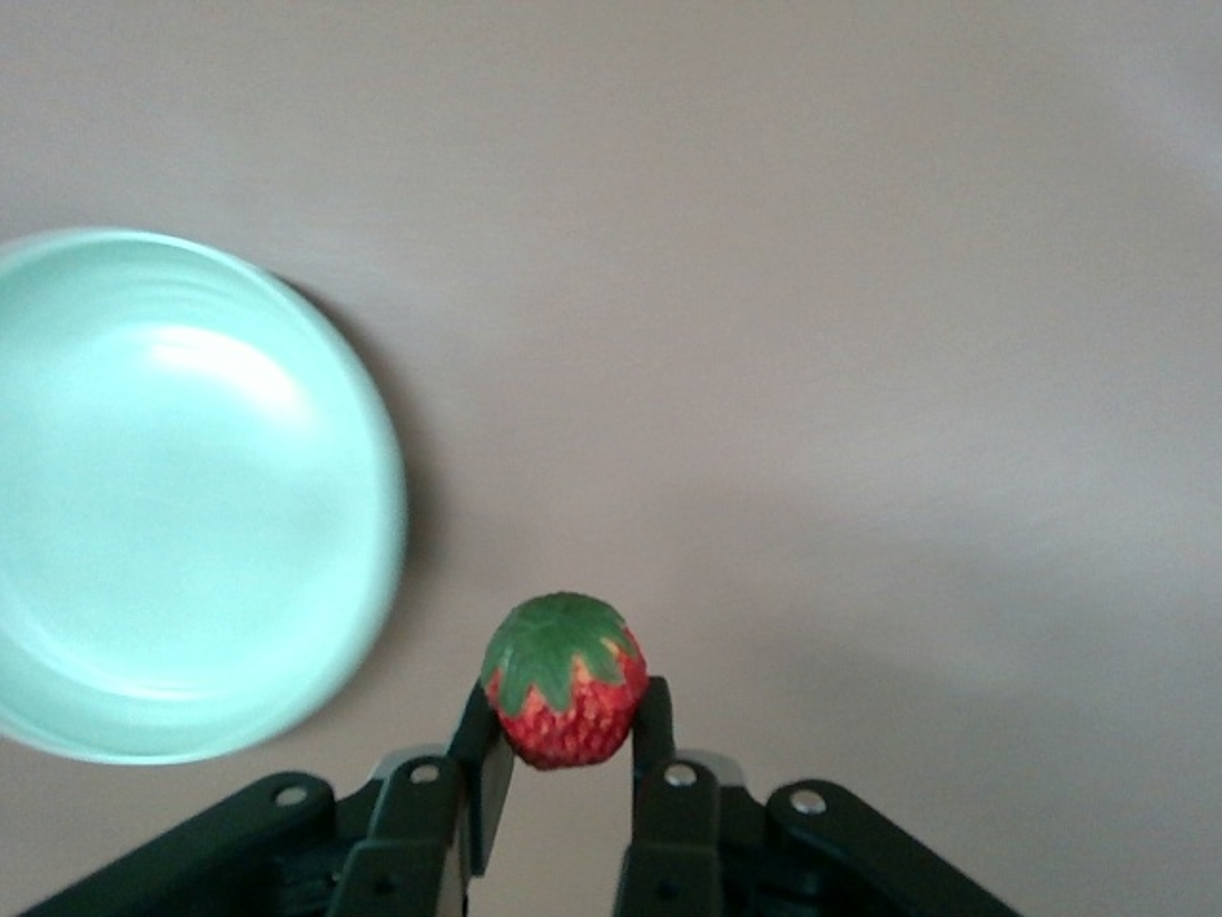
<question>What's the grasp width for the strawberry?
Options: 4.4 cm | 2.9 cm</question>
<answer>2.9 cm</answer>
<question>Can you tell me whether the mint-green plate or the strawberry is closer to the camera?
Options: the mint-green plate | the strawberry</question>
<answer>the strawberry</answer>
